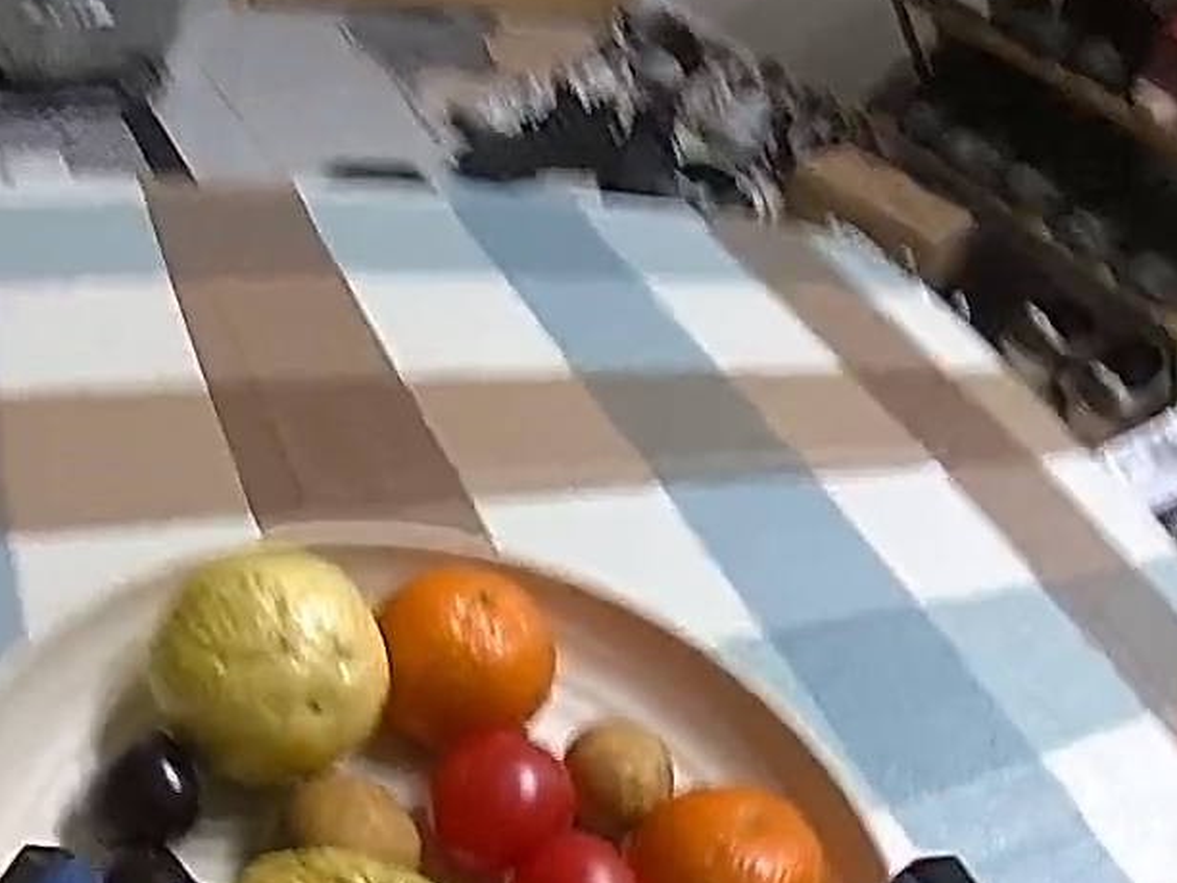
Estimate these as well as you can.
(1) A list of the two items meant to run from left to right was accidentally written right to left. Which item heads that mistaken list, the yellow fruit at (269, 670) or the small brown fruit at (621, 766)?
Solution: The small brown fruit.
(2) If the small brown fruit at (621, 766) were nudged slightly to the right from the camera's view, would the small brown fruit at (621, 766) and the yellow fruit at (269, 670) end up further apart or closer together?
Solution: Further apart.
